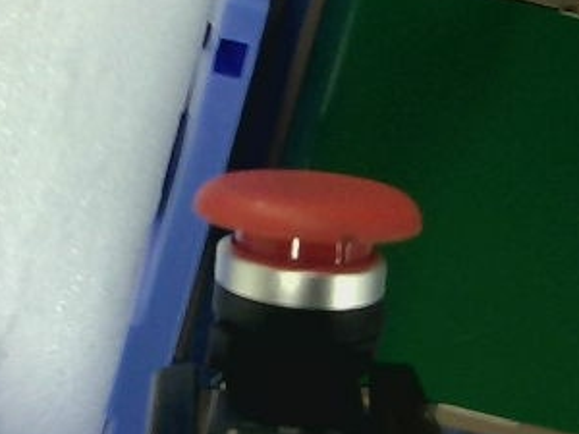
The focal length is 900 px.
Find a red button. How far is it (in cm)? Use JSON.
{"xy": [315, 220], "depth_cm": 14.3}
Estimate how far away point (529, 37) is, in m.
0.329
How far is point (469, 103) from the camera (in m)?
0.332
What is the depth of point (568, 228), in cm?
33.9
